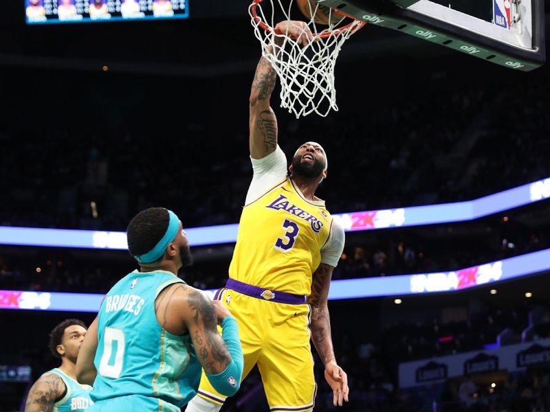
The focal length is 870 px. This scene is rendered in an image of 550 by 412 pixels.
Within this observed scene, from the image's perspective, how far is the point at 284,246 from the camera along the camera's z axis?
5.79 meters

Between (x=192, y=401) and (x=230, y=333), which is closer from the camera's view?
(x=230, y=333)

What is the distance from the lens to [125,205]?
2902cm

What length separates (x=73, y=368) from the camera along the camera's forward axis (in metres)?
6.17

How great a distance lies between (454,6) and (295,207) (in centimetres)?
167

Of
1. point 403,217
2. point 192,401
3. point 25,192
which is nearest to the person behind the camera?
point 192,401

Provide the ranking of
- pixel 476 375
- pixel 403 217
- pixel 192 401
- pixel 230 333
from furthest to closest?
pixel 403 217 > pixel 476 375 > pixel 192 401 > pixel 230 333

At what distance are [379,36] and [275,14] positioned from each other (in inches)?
380

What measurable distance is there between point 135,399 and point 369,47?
27030mm

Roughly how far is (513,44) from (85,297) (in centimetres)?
2098

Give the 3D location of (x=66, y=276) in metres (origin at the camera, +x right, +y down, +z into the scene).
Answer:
(-6.30, 2.13, 26.23)

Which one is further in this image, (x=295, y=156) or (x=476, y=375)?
(x=476, y=375)

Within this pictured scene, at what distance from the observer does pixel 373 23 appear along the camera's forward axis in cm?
500

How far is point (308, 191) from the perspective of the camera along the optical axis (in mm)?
6117

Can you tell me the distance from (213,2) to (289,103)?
1960 cm

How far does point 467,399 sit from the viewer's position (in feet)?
53.9

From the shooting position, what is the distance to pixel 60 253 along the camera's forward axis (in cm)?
2780

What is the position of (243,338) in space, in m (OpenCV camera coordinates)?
(-0.20, 0.85, 5.57)

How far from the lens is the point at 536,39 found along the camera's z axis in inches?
231

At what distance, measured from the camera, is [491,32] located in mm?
5652

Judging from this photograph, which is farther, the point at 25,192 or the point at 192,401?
the point at 25,192

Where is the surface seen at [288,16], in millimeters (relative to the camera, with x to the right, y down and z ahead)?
(96, -1352, 6207)

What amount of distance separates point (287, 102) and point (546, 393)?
36.5 ft
